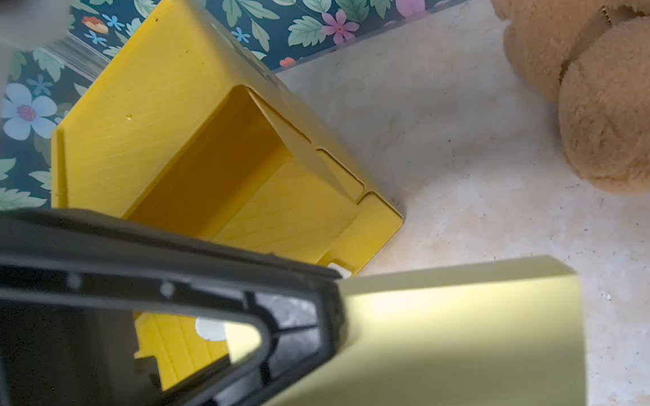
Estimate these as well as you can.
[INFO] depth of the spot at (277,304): 7.6 cm.
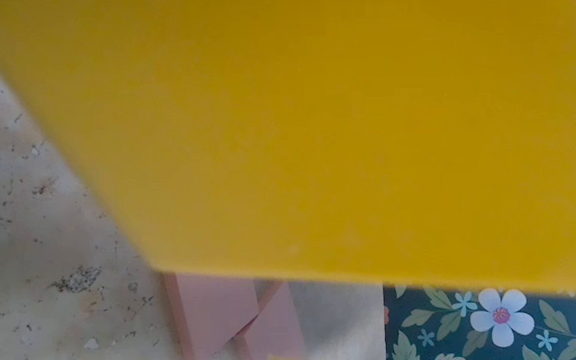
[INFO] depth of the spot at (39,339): 18.2 cm.
